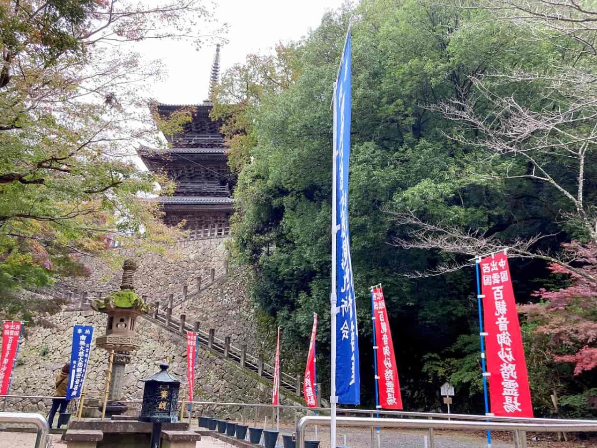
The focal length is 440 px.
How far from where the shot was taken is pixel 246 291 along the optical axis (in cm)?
2105

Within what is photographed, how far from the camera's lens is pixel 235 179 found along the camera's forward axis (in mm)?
28781

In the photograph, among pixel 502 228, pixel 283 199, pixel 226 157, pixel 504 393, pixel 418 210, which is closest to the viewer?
pixel 504 393

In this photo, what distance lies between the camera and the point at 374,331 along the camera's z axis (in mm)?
9477

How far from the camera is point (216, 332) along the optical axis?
1977 centimetres

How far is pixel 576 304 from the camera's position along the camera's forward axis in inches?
372

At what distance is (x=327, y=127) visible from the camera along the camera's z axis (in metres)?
13.8

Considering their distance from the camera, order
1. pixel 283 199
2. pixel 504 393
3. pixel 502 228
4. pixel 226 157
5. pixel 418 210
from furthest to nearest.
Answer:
pixel 226 157 > pixel 283 199 > pixel 502 228 > pixel 418 210 > pixel 504 393

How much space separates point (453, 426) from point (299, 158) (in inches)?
466

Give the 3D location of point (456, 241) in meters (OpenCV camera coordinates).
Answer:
(3.99, 0.43, 11.07)

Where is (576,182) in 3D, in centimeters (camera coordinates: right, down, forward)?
(785, -117, 1235)

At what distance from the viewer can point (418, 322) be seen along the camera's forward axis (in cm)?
1438

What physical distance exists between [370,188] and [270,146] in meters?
4.89

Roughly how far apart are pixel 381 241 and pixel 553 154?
499 centimetres

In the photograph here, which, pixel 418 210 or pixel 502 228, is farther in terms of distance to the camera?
pixel 502 228

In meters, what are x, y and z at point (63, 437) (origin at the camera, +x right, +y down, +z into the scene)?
(-3.21, 2.92, 5.99)

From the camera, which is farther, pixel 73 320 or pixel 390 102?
pixel 73 320

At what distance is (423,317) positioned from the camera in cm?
1346

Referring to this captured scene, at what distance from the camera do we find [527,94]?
40.3ft

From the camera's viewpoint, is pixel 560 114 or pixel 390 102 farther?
pixel 390 102

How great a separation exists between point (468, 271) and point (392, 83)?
6.27 metres

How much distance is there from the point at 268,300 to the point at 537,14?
13779 mm

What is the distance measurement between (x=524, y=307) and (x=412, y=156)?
4.95 m
